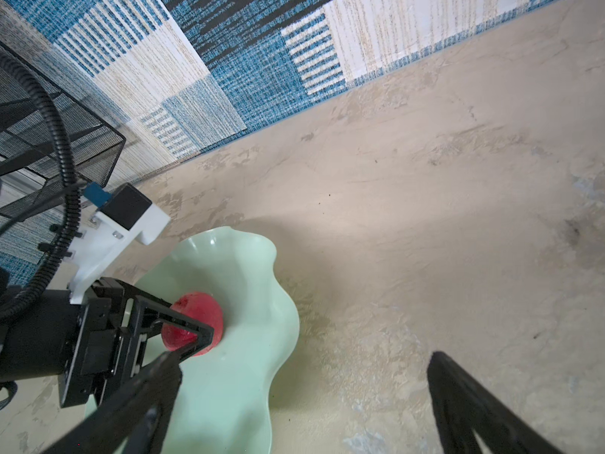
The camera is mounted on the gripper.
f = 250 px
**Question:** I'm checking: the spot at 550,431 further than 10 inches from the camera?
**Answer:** Nope

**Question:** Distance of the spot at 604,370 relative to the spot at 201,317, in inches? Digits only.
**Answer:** 12

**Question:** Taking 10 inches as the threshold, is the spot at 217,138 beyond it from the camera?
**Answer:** Yep

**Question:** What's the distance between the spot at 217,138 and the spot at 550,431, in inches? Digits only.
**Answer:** 23

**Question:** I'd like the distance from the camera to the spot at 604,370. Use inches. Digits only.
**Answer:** 6

